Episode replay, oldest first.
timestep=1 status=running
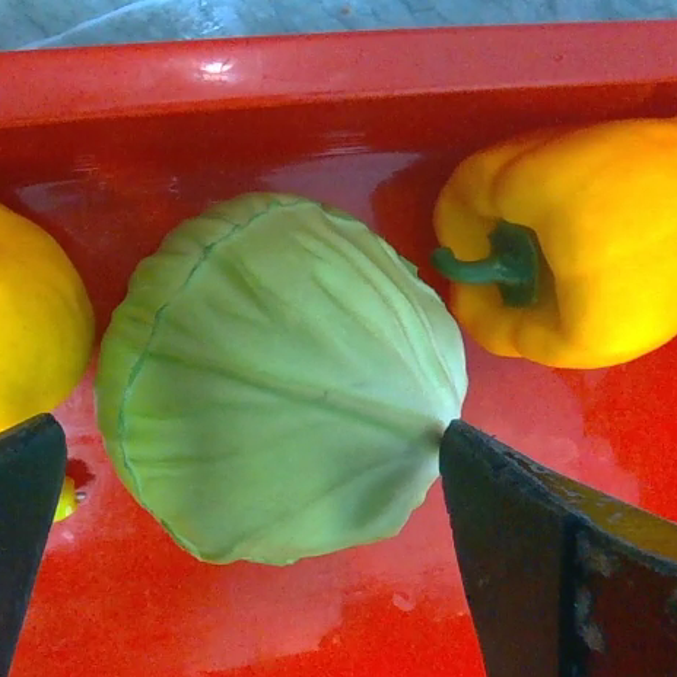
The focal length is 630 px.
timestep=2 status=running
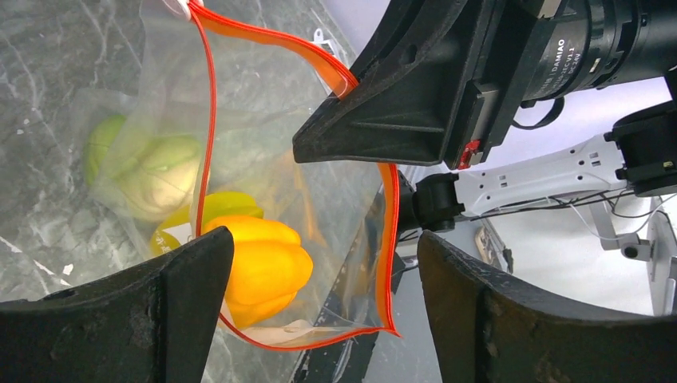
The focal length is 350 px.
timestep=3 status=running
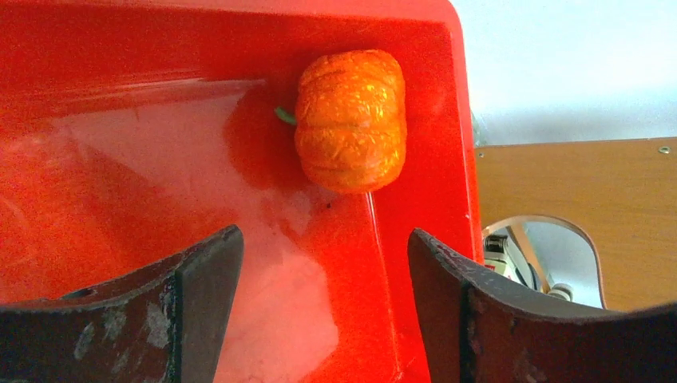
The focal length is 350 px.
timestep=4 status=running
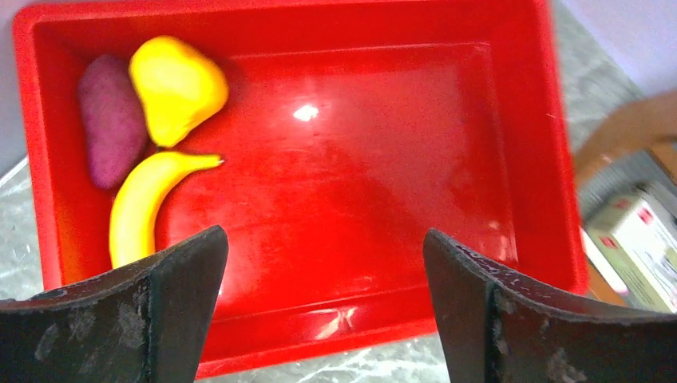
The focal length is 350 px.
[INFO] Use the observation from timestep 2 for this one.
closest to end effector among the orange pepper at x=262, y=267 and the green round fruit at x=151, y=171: orange pepper
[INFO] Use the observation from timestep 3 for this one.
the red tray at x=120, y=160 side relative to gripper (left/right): left
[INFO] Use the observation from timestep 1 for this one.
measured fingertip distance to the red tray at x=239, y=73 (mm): 77
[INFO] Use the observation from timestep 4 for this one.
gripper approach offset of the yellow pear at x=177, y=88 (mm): 155
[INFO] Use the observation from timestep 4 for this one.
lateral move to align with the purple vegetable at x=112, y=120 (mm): 182 to the left
